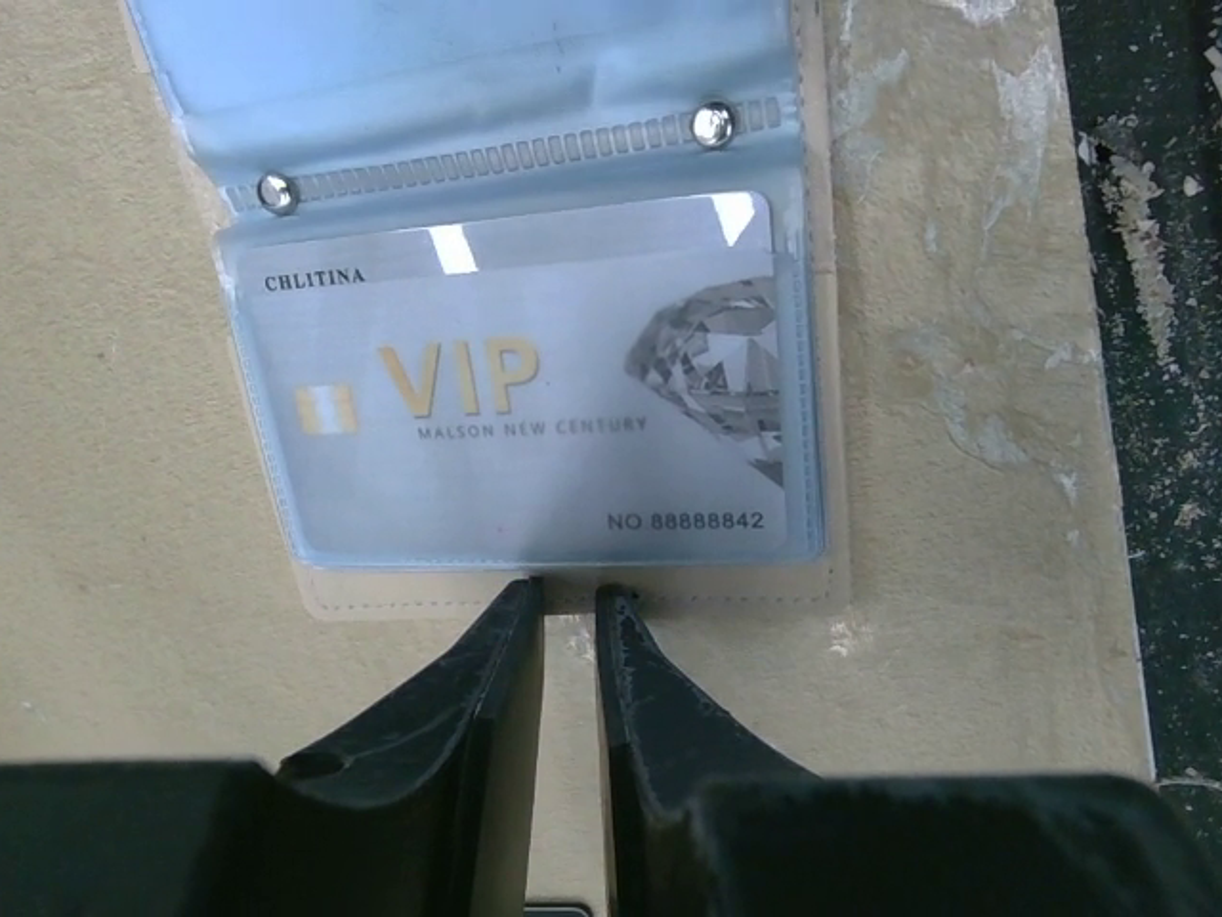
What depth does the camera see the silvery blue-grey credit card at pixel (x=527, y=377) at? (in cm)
Approximately 12.9 centimetres.
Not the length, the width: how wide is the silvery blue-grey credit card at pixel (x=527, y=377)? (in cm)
5.8 centimetres, roughly.
